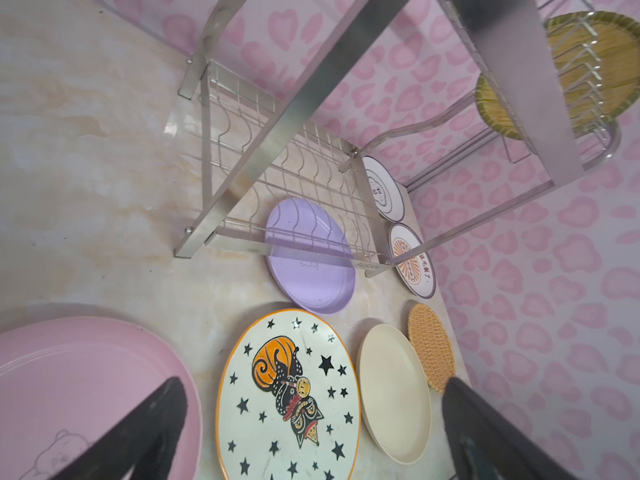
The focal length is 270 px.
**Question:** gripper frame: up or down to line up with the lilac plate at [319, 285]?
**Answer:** Down.

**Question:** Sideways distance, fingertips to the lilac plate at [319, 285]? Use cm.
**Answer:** 2.0 centimeters to the right.

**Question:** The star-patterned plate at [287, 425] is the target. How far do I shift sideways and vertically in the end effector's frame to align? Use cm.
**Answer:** 2.6 centimeters to the left / 24.6 centimeters down.

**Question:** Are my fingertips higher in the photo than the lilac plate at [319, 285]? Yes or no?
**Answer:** No.

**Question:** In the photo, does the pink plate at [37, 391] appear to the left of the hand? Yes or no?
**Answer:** Yes.

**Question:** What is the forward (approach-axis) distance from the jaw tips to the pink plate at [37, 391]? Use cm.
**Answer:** ~8.2 centimeters.

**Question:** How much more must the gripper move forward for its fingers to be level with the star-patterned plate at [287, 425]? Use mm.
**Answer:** ~135 millimeters.

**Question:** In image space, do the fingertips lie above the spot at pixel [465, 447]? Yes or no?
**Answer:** Yes.

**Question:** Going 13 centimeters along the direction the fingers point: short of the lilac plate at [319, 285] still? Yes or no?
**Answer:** Yes.

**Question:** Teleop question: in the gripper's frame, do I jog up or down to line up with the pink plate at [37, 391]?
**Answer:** Down.

